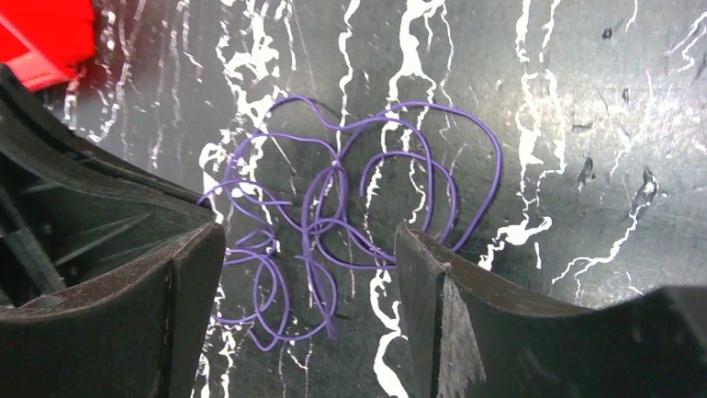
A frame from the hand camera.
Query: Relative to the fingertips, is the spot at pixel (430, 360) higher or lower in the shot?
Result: The spot at pixel (430, 360) is lower in the shot.
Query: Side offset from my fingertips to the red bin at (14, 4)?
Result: Roughly 21.2 cm to the left.
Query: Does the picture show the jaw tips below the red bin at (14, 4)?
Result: Yes.
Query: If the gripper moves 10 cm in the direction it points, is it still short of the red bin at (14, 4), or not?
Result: Yes.
